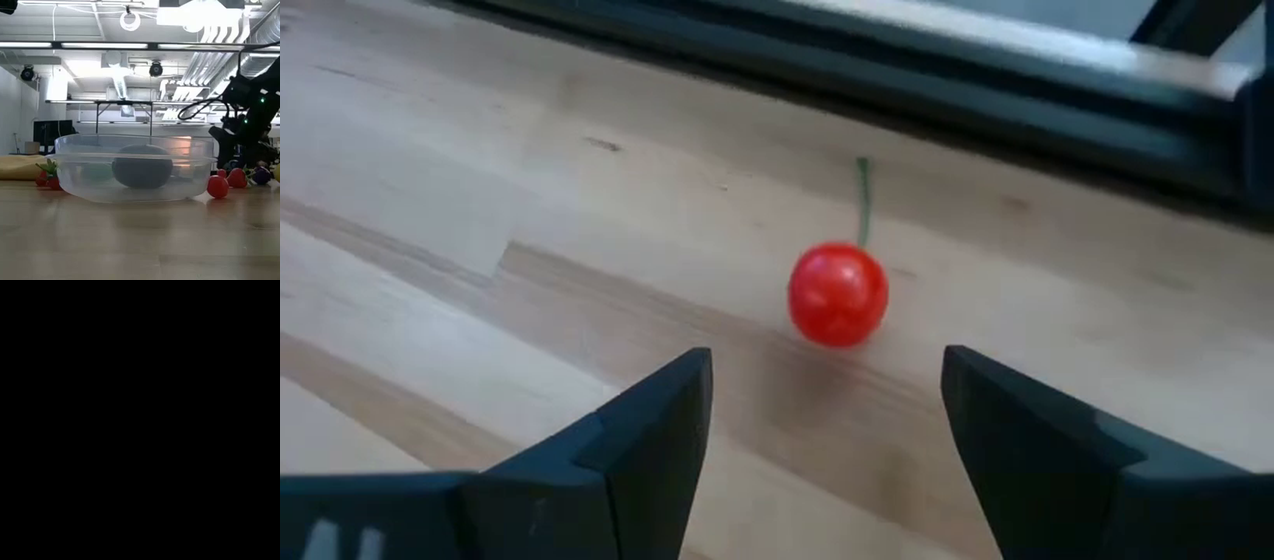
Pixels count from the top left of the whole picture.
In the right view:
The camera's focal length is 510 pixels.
To face the red cherry @ x=838, y=292 head-on, the hand should translate 2 millimeters to the right and 12 millimeters up.
The along-axis distance from the fingertips to the red cherry @ x=838, y=292 works out to 13 millimeters.
